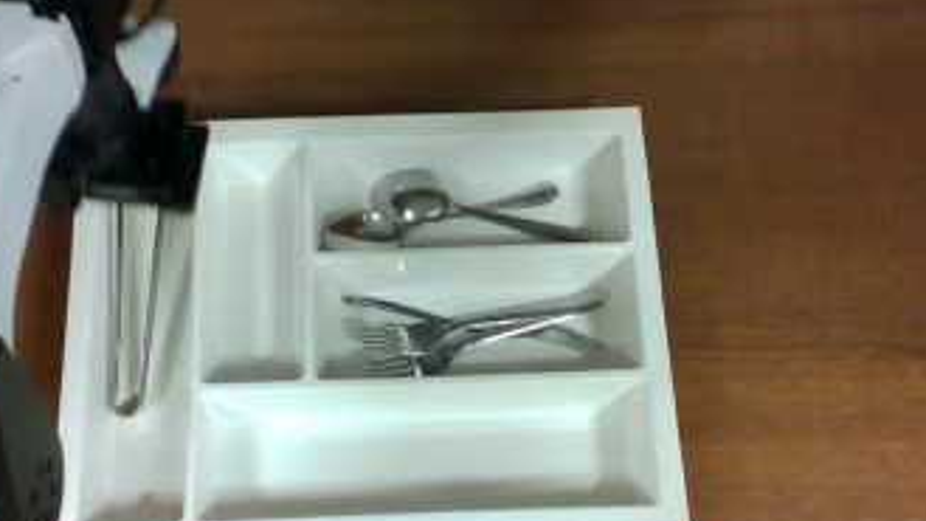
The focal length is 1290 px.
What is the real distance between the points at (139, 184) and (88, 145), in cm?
4.9
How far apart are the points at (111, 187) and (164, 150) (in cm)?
3.9
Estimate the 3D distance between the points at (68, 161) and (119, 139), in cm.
3.7
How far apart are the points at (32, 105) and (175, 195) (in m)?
0.208
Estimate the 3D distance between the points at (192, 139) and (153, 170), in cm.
4.8
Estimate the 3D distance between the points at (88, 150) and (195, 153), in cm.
8.3
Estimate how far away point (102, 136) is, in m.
0.735
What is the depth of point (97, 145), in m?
0.740
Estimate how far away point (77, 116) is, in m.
0.708
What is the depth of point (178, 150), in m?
0.786
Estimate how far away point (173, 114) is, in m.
0.795
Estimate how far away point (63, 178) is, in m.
0.779
